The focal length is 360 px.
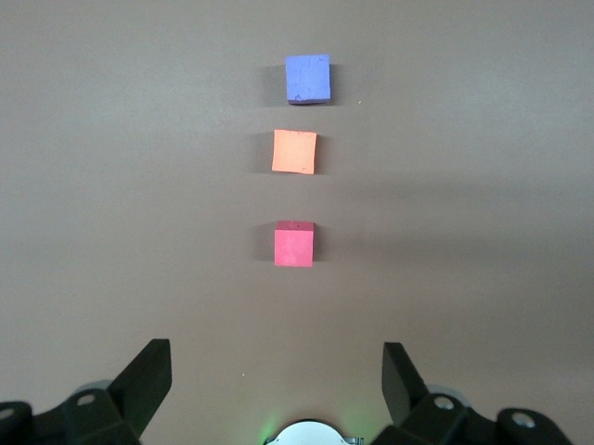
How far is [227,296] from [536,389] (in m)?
0.614

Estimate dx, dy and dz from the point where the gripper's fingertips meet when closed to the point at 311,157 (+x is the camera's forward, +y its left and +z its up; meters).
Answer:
(0.365, -0.027, 0.164)

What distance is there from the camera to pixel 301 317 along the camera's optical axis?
25.81 inches

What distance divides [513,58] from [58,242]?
0.810 m

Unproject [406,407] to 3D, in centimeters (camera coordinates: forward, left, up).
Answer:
(11.8, -3.5, -6.0)

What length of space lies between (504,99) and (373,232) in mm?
292

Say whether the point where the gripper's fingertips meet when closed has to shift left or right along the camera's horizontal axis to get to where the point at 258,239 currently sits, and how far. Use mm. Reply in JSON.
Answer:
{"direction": "left", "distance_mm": 61}

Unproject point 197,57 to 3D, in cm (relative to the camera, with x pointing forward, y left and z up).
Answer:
(55.4, 15.9, 26.2)

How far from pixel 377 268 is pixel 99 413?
0.567 metres

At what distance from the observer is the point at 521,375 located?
0.677 m

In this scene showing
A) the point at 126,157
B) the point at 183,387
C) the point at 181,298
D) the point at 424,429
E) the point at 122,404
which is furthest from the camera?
the point at 183,387

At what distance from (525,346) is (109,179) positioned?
0.802 meters

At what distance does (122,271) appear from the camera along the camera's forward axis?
640 mm

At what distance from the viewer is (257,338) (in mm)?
668

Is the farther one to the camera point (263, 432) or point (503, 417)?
point (263, 432)

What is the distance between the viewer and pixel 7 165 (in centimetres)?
59.8

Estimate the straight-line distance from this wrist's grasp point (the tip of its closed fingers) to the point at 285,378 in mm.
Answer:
571

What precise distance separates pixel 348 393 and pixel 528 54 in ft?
2.155

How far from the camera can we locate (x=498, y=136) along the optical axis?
22.62 inches

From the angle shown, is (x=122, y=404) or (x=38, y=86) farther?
(x=38, y=86)

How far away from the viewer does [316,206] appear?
1.992 ft

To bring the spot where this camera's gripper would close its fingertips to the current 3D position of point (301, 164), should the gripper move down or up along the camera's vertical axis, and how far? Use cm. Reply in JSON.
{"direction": "up", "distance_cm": 15.4}

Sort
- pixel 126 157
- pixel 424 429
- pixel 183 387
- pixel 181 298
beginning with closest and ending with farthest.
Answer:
pixel 424 429 → pixel 126 157 → pixel 181 298 → pixel 183 387

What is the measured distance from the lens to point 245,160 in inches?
23.28

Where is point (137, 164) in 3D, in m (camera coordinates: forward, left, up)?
(0.595, 0.269, 0.103)

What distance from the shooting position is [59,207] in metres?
0.614

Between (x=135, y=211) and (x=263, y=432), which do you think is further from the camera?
(x=263, y=432)
